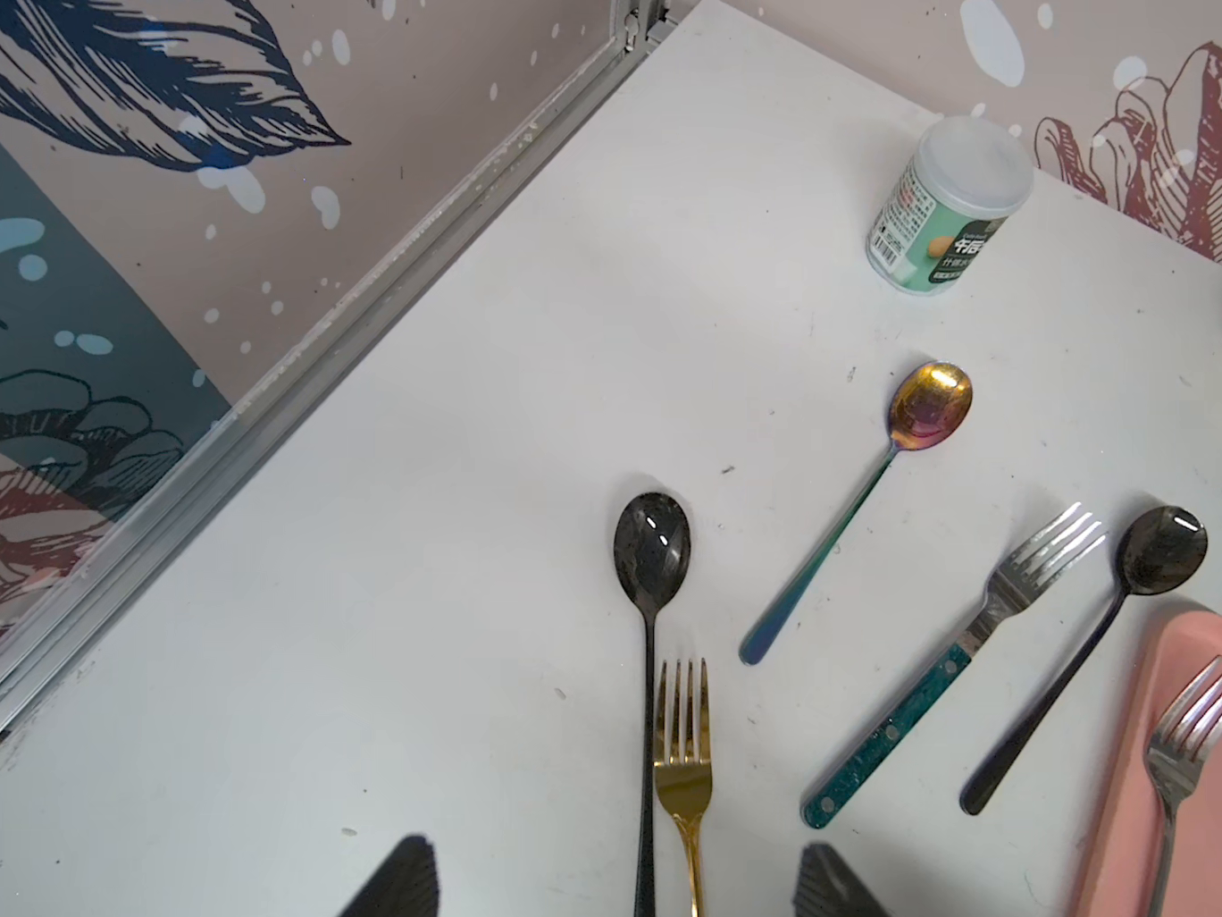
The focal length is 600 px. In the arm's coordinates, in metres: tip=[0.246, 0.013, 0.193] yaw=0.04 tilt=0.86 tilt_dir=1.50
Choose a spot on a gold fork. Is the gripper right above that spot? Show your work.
Gold fork: at (682, 739)
Going straight down, the gripper lands at: (568, 814)
Offset right in the picture: about 0.052 m
Offset up in the picture: about 0.030 m
Picture right, in the arm's axes = (cos(yaw), sin(yaw)) = (cos(0.04), sin(0.04)) = (0.999, 0.040)
Picture up, in the arm's axes = (-sin(yaw), cos(yaw)) = (-0.040, 0.999)
Move = offset right * picture right + offset up * picture up = 0.052 * (0.999, 0.040) + 0.030 * (-0.040, 0.999) = (0.051, 0.032) m
New position = tip + move = (0.246, 0.013) + (0.051, 0.032) = (0.297, 0.045) m
Distance to move = sqrt(0.051^2 + 0.032^2) = 0.060 m
Lined up (within 0.02 m)? 0.060 >= 0.02, so no
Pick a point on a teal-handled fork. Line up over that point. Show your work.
Teal-handled fork: at (1064, 542)
Going straight down, the gripper lands at: (568, 814)
Offset right in the picture: about 0.277 m
Offset up in the picture: about 0.130 m
Picture right, in the arm's axes = (cos(yaw), sin(yaw)) = (cos(0.04), sin(0.04)) = (0.999, 0.040)
Picture up, in the arm's axes = (-sin(yaw), cos(yaw)) = (-0.040, 0.999)
Move = offset right * picture right + offset up * picture up = 0.277 * (0.999, 0.040) + 0.130 * (-0.040, 0.999) = (0.272, 0.141) m
New position = tip + move = (0.246, 0.013) + (0.272, 0.141) = (0.518, 0.154) m
Distance to move = sqrt(0.272^2 + 0.141^2) = 0.306 m
Lined up to begin with (within 0.02 m)? 0.306 >= 0.02, so no
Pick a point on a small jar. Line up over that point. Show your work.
Small jar: at (963, 188)
Going straight down, the gripper lands at: (568, 814)
Offset right in the picture: about 0.210 m
Offset up in the picture: about 0.303 m
Picture right, in the arm's axes = (cos(yaw), sin(yaw)) = (cos(0.04), sin(0.04)) = (0.999, 0.040)
Picture up, in the arm's axes = (-sin(yaw), cos(yaw)) = (-0.040, 0.999)
Move = offset right * picture right + offset up * picture up = 0.210 * (0.999, 0.040) + 0.303 * (-0.040, 0.999) = (0.198, 0.311) m
New position = tip + move = (0.246, 0.013) + (0.198, 0.311) = (0.444, 0.324) m
Distance to move = sqrt(0.198^2 + 0.311^2) = 0.369 m
Lined up to begin with (within 0.02 m)? 0.369 >= 0.02, so no
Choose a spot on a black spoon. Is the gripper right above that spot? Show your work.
Black spoon: at (653, 534)
Going straight down, the gripper lands at: (568, 814)
Offset right in the picture: about 0.038 m
Offset up in the picture: about 0.119 m
Picture right, in the arm's axes = (cos(yaw), sin(yaw)) = (cos(0.04), sin(0.04)) = (0.999, 0.040)
Picture up, in the arm's axes = (-sin(yaw), cos(yaw)) = (-0.040, 0.999)
Move = offset right * picture right + offset up * picture up = 0.038 * (0.999, 0.040) + 0.119 * (-0.040, 0.999) = (0.033, 0.120) m
New position = tip + move = (0.246, 0.013) + (0.033, 0.120) = (0.279, 0.133) m
Distance to move = sqrt(0.033^2 + 0.120^2) = 0.124 m
Lined up (within 0.02 m)? 0.124 >= 0.02, so no
